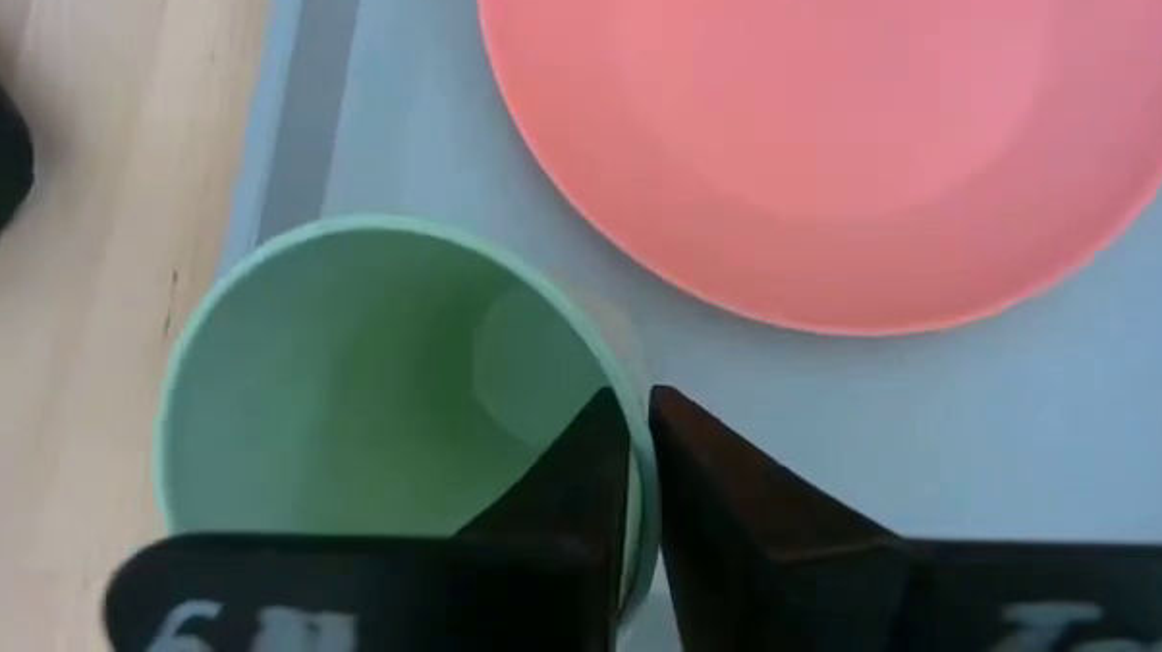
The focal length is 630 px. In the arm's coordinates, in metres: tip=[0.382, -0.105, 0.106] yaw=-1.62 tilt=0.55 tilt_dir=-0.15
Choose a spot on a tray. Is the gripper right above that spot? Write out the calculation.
Tray: at (987, 431)
Going straight down, the gripper lands at: (587, 428)
Gap right in the image ≈ 0.143 m
Gap up in the image ≈ -0.001 m
Image right, in the arm's axes = (cos(yaw), sin(yaw)) = (cos(-1.62), sin(-1.62)) = (-0.049, -0.999)
Image up, in the arm's axes = (-sin(yaw), cos(yaw)) = (0.999, -0.049)
Move = gap right × image right + gap up × image up = 0.143 × (-0.049, -0.999) + (-0.001) × (0.999, -0.049) = (-0.008, -0.143) m
Goal = tip + move = (0.382, -0.105) + (-0.008, -0.143) = (0.374, -0.248) m
Length of the move = √((-0.008)² + (-0.143)²) = 0.143 m
Lined up (within 0.02 m)? 0.143 ≥ 0.02, so no
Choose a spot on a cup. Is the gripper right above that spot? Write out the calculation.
Cup: at (390, 363)
Going straight down, the gripper lands at: (587, 428)
Gap right in the image ≈ -0.052 m
Gap up in the image ≈ 0.014 m
Image right, in the arm's axes = (cos(yaw), sin(yaw)) = (cos(-1.62), sin(-1.62)) = (-0.049, -0.999)
Image up, in the arm's axes = (-sin(yaw), cos(yaw)) = (0.999, -0.049)
Move = gap right × image right + gap up × image up = -0.052 × (-0.049, -0.999) + 0.014 × (0.999, -0.049) = (0.017, 0.051) m
Goal = tip + move = (0.382, -0.105) + (0.017, 0.051) = (0.399, -0.054) m
Length of the move = √(0.017² + 0.051²) = 0.054 m
Lined up (within 0.02 m)? 0.054 ≥ 0.02, so no
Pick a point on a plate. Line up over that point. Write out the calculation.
Plate: at (863, 137)
Going straight down, the gripper lands at: (587, 428)
Gap right in the image ≈ 0.103 m
Gap up in the image ≈ 0.106 m
Image right, in the arm's axes = (cos(yaw), sin(yaw)) = (cos(-1.62), sin(-1.62)) = (-0.049, -0.999)
Image up, in the arm's axes = (-sin(yaw), cos(yaw)) = (0.999, -0.049)
Move = gap right × image right + gap up × image up = 0.103 × (-0.049, -0.999) + 0.106 × (0.999, -0.049) = (0.101, -0.108) m
Goal = tip + move = (0.382, -0.105) + (0.101, -0.108) = (0.483, -0.213) m
Length of the move = √(0.101² + (-0.108)²) = 0.148 m
Lined up already (within 0.02 m)? 0.148 ≥ 0.02, so no
